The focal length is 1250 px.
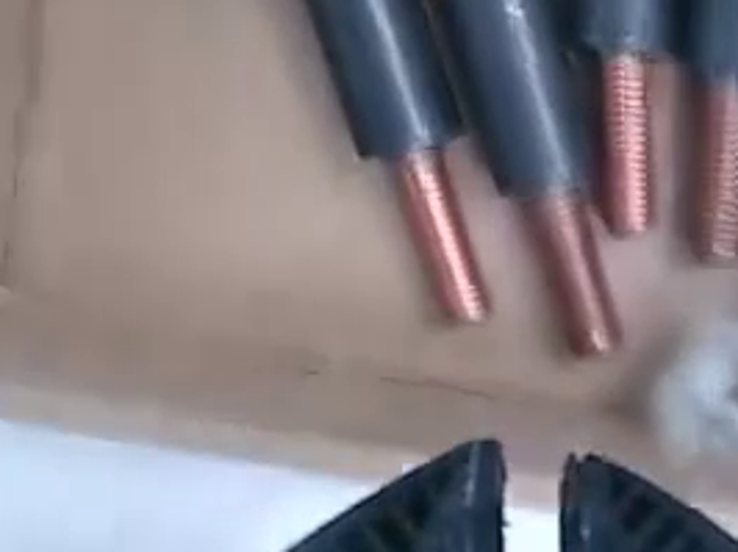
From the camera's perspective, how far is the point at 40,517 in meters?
0.247

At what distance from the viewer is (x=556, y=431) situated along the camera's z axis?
20.6cm

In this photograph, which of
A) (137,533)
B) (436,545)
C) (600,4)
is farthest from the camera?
(137,533)

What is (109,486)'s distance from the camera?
0.242 metres

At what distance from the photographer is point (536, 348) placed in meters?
0.214

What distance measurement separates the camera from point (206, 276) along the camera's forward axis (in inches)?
8.87

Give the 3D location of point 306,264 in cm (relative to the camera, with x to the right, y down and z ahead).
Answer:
(-1.1, -0.2, 22.2)

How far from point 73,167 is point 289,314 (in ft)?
0.145

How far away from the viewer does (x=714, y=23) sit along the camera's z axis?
18.4 centimetres

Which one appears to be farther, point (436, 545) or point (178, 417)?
point (178, 417)

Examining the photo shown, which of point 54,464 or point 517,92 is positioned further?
point 54,464

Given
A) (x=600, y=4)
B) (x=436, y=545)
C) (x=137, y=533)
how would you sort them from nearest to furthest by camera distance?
(x=436, y=545)
(x=600, y=4)
(x=137, y=533)

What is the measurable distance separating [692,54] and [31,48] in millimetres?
109

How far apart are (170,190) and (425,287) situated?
0.154 ft

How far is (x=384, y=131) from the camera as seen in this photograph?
19.4cm

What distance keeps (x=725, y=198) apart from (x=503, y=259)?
4.0 cm

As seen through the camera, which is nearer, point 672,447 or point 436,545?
point 436,545

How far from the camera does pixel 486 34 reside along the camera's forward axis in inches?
7.64

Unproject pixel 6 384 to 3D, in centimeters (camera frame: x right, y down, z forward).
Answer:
(-5.4, 1.7, 20.5)

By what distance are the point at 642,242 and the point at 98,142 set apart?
3.70 inches

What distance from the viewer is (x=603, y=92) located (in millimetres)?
194

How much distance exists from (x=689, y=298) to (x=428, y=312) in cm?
4.5

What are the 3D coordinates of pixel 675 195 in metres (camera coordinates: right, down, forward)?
(0.051, -0.014, 0.204)
